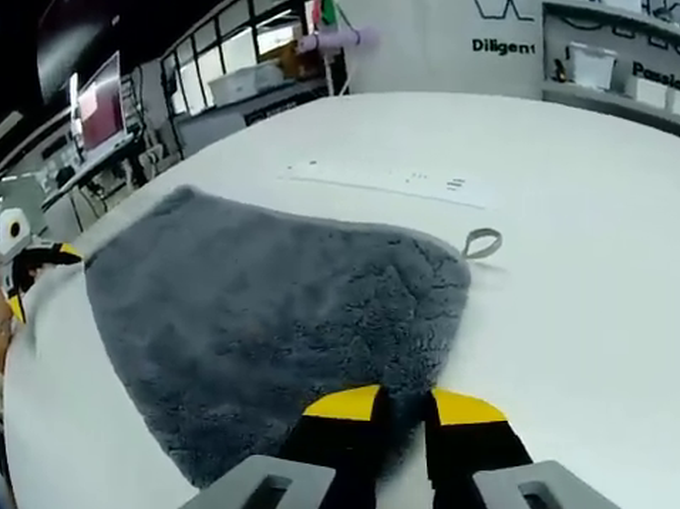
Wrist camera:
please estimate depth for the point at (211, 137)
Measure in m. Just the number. 2.27
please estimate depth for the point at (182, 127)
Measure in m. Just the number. 2.46
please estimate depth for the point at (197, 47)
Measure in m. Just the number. 4.21
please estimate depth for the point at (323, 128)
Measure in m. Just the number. 0.59
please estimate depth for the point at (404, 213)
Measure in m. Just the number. 0.26
